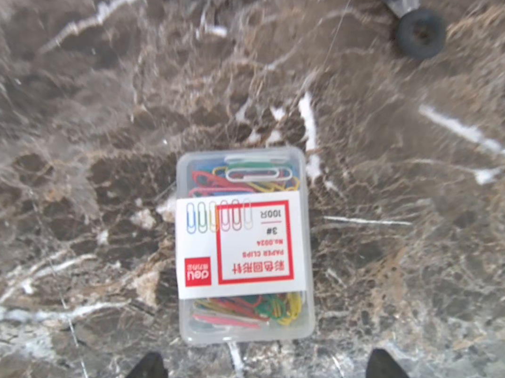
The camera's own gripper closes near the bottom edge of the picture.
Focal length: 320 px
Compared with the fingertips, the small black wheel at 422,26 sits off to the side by 7.2 centimeters right.
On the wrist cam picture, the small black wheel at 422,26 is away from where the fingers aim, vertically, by 8.6 centimeters up.
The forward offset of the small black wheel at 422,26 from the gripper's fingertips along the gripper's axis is 10.2 centimeters.
